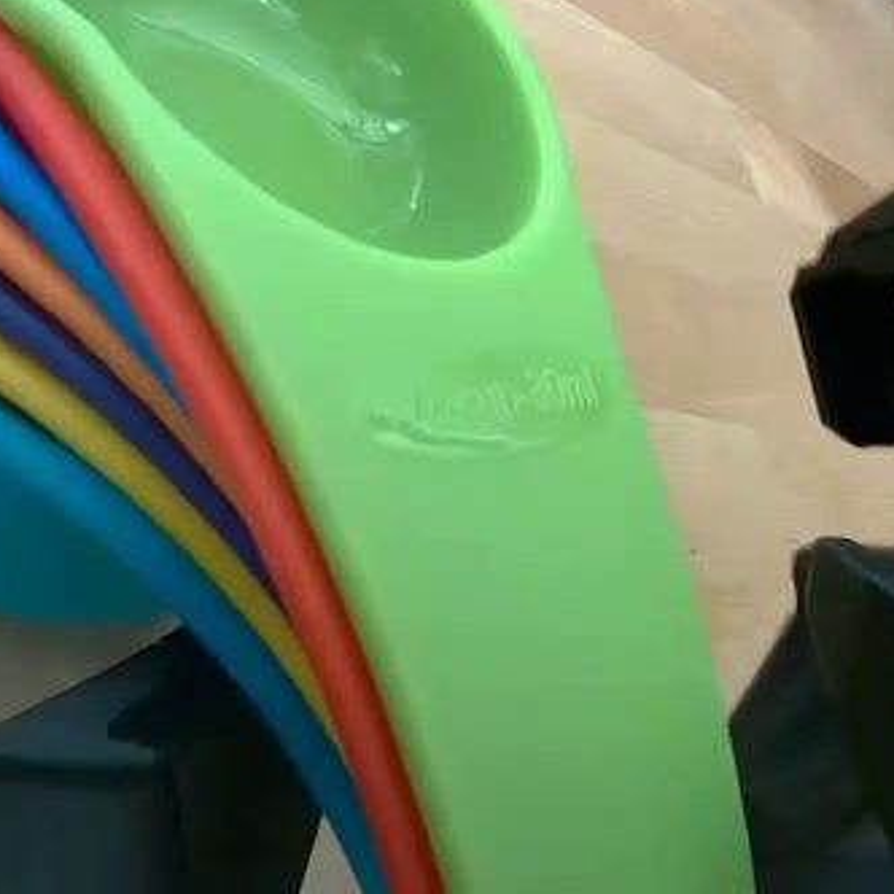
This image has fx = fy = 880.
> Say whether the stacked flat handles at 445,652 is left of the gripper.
Yes
